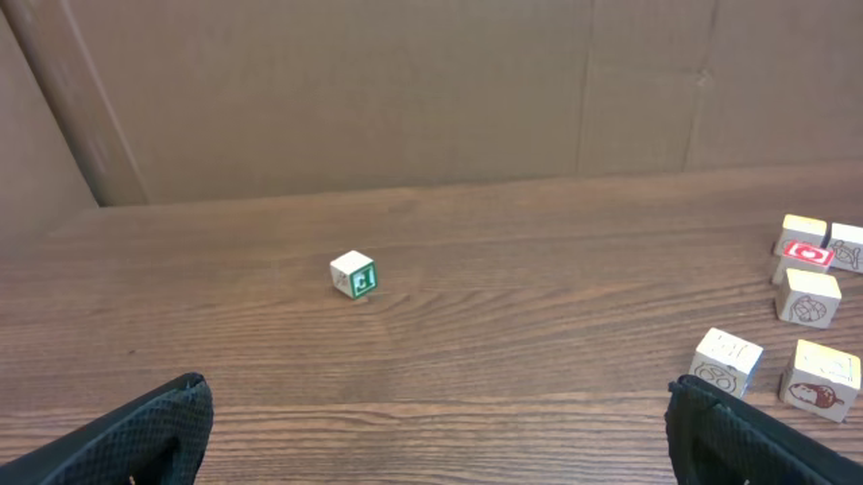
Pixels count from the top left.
For alignment with the small wooden block @ (811,295), the direction of travel is right.
The TCP must translate sideways to align with the animal block @ (352,268), by 72 mm left.
The forward offset of the animal block @ (352,268) from the gripper's fingertips along the gripper's axis is 270 mm.
For the fingertips to be even with the small wooden block @ (811,295), the arm must advance 197 mm.
